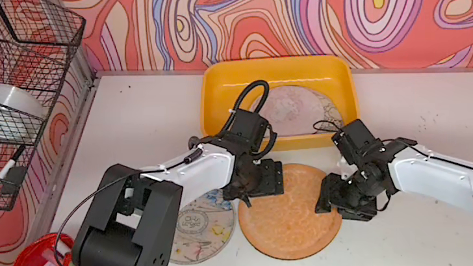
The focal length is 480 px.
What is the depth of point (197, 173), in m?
0.627
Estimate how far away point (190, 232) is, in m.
0.950
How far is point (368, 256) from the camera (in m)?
0.918
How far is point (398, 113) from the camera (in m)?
1.153
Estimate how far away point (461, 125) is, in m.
1.117
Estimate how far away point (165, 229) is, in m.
0.530
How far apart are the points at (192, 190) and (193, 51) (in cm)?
67.0
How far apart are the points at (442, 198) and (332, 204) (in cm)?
26.1
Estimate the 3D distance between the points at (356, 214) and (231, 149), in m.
0.290
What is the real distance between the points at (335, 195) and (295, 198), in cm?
13.8
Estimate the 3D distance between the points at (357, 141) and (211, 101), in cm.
47.1
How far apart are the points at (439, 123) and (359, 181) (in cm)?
38.9
